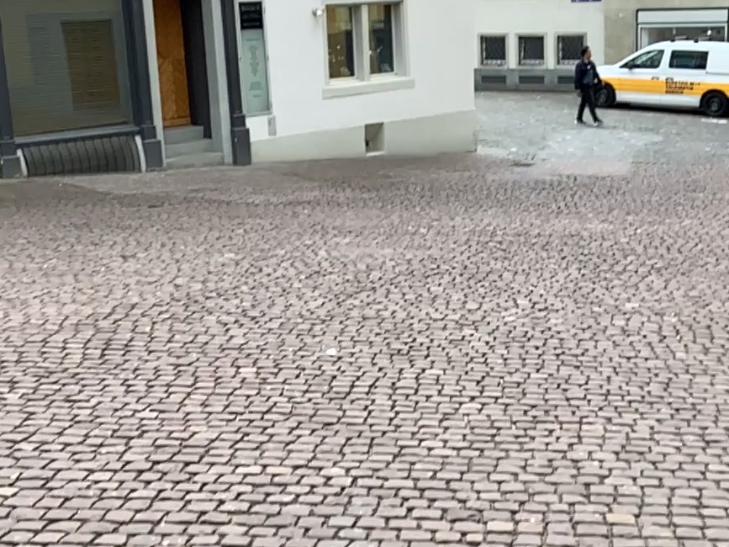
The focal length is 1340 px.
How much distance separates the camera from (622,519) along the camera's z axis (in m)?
4.63

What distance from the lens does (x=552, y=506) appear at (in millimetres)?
4777

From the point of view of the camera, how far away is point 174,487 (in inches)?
197

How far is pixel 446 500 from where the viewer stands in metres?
4.84

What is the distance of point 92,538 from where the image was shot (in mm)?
4474
